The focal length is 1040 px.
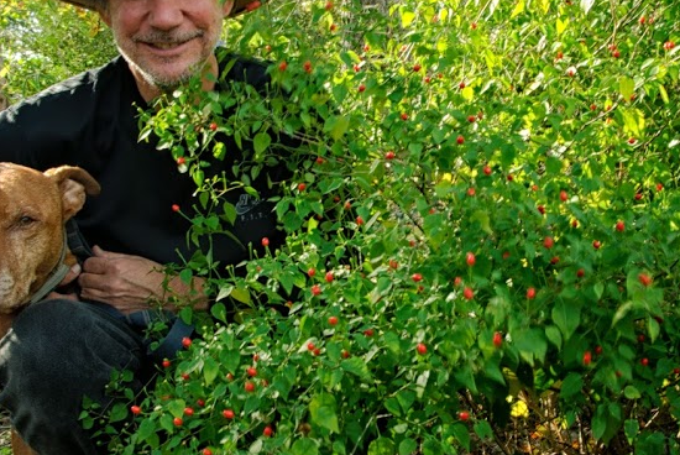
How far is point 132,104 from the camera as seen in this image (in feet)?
10.8

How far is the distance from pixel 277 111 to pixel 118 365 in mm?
883

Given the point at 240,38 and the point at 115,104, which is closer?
the point at 240,38

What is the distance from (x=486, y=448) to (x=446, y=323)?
49.6 inches

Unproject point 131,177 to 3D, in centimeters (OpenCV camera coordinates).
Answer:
(-66, -16, 337)

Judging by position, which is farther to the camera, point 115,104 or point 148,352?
point 115,104

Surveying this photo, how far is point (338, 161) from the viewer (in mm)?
2395

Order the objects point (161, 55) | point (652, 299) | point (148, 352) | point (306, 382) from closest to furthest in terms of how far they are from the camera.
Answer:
1. point (652, 299)
2. point (306, 382)
3. point (148, 352)
4. point (161, 55)

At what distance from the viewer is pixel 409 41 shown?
8.07 feet

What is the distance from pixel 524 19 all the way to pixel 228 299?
118cm

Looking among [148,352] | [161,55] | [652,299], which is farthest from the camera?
[161,55]

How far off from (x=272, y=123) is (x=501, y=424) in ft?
2.90

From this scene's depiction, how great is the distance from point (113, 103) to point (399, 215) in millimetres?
1468

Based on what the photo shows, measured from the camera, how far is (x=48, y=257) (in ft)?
10.5

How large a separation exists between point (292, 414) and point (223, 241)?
4.00 feet

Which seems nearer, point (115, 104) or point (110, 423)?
point (110, 423)

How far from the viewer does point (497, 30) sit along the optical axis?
2634 mm

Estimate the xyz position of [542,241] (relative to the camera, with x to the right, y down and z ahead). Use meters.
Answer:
(0.39, 0.03, 1.98)

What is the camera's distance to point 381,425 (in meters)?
2.39

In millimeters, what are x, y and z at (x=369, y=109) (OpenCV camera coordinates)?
(65, -261, 2302)

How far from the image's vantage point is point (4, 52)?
5.89 m

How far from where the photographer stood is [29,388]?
2.80 metres

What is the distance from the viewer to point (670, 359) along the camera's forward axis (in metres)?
2.12
